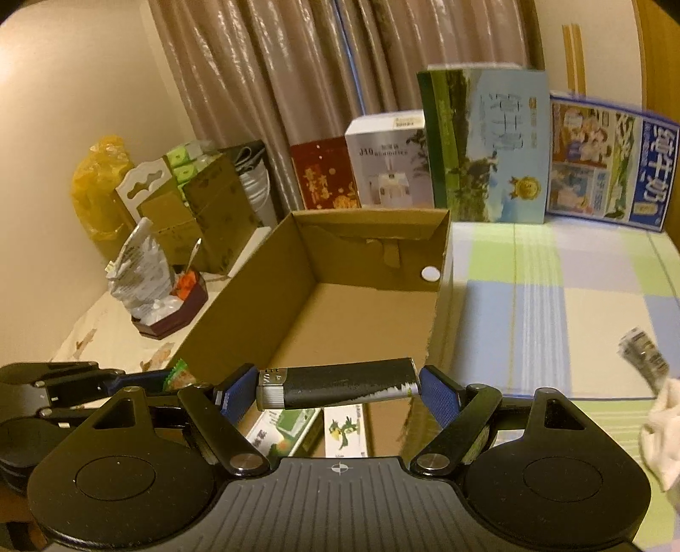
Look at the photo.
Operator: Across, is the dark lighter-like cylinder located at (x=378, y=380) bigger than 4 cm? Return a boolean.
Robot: false
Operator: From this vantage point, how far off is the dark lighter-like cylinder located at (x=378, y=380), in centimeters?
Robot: 13.4 cm
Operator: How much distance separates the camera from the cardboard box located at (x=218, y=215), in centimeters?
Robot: 116.6 cm
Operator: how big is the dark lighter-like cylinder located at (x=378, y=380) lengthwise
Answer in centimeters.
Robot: 7.0 cm
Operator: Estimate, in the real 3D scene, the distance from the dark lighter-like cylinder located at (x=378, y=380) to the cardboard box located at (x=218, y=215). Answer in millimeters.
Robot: 1197 mm
